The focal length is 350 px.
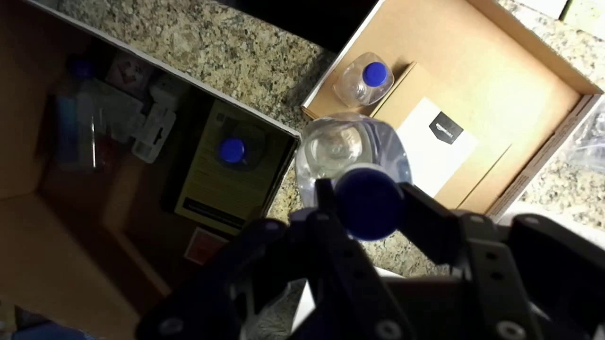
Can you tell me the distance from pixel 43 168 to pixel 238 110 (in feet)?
1.20

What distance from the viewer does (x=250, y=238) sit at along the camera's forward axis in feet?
0.37

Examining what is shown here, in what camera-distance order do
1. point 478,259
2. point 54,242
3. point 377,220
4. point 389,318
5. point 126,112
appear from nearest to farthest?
point 389,318, point 478,259, point 377,220, point 54,242, point 126,112

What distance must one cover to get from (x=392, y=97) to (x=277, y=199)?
0.27m

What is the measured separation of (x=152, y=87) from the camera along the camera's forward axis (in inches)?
21.89

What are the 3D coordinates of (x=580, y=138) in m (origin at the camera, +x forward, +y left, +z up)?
(0.627, -0.498, 0.058)

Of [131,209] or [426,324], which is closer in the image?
[426,324]

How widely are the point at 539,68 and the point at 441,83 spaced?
0.18m

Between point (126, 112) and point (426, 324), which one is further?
point (126, 112)

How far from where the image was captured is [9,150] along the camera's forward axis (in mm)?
516

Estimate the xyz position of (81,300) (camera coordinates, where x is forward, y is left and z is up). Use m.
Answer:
(0.444, 0.286, -0.166)

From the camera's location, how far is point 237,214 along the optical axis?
602 millimetres

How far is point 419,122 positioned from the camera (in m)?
0.60

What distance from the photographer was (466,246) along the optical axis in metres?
0.10

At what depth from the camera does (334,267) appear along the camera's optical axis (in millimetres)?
92

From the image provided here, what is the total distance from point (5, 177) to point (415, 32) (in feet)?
2.31

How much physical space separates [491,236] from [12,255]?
0.58m

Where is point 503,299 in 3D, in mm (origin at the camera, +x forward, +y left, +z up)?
(77, -44, -29)

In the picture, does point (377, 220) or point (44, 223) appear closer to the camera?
point (377, 220)

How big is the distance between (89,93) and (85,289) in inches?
12.58

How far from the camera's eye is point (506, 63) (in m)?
0.61

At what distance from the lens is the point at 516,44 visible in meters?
0.60

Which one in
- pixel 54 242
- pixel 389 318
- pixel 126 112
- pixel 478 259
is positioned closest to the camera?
pixel 389 318
